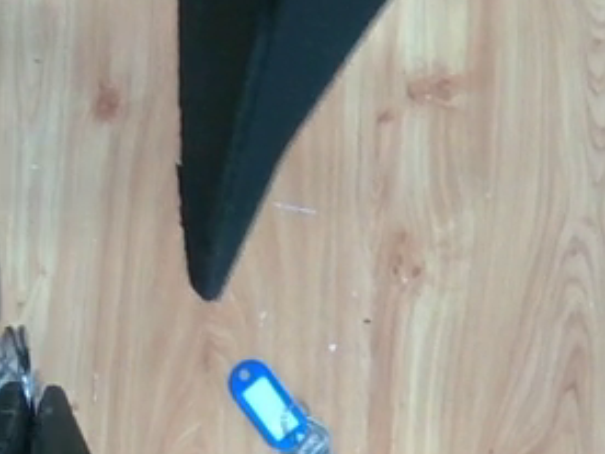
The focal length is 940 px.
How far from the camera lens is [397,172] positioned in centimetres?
49.5

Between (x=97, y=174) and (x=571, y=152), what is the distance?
253 mm

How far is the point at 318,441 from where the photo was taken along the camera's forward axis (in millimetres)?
470

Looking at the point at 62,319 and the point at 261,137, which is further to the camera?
the point at 62,319

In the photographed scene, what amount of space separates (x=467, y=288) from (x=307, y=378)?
0.319ft

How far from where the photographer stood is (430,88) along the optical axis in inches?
19.84

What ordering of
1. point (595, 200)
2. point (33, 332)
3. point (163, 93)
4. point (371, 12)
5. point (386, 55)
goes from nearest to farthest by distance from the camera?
point (371, 12) → point (33, 332) → point (163, 93) → point (386, 55) → point (595, 200)

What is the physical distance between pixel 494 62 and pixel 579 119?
57 mm

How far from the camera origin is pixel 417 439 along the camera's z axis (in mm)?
496

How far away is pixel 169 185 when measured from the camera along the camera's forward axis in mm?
444

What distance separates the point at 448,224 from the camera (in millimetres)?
506

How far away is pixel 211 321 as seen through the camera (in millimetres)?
451

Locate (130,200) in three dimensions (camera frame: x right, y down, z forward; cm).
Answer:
(-8.0, -1.2, 43.5)

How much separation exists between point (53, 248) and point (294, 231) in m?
0.119

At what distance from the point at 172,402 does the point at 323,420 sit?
0.256 ft

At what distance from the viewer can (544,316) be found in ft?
1.737

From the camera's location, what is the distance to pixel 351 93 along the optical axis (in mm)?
485

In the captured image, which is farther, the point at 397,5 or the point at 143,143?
the point at 397,5

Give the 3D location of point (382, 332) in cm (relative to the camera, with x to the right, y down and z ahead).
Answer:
(3.7, 5.3, 48.9)

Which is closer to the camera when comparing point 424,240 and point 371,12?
point 371,12

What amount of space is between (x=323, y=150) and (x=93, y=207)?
0.389 feet

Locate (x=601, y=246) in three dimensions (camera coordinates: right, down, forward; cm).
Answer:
(15.1, 1.1, 54.5)

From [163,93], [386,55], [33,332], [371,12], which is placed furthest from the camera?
[386,55]
